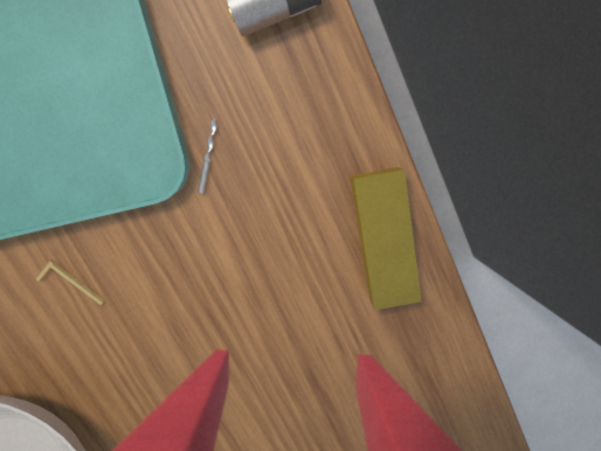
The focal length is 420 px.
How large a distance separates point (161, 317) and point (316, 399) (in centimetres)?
16.0

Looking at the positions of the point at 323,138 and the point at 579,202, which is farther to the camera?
the point at 579,202

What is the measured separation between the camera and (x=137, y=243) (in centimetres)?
35.1

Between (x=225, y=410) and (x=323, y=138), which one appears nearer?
(x=323, y=138)

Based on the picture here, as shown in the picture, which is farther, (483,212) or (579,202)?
(483,212)

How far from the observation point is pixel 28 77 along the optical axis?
0.316 metres

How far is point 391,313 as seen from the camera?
0.372 meters

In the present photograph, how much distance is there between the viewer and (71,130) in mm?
326

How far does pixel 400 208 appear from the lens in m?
0.328

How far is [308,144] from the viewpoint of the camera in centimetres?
33.7

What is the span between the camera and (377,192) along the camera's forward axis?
324 millimetres

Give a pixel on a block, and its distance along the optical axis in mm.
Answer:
[386,237], 333 mm

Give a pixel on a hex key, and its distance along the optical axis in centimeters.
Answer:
(69, 278), 35.1 centimeters

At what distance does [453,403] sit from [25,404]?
1.220 ft

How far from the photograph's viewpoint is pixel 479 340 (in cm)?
38.0

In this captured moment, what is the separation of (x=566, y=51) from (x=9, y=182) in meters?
0.596

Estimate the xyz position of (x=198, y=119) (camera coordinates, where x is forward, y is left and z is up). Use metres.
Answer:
(0.330, 0.080, 0.082)

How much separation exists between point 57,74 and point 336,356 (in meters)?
0.323

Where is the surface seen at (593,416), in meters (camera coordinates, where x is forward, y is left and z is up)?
(1.394, -0.960, -0.628)

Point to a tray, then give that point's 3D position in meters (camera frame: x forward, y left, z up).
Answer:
[40, 102], at (0.321, 0.199, 0.094)
